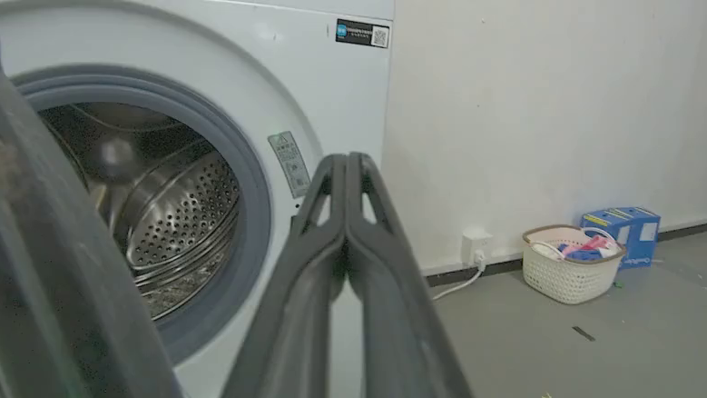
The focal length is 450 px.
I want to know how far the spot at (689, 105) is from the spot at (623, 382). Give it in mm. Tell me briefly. About 1138 millimetres.
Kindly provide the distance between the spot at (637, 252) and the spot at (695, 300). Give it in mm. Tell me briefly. Best guess: 232 millimetres.
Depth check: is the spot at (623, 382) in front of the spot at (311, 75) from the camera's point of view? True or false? False.
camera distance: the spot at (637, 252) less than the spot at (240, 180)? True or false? False.
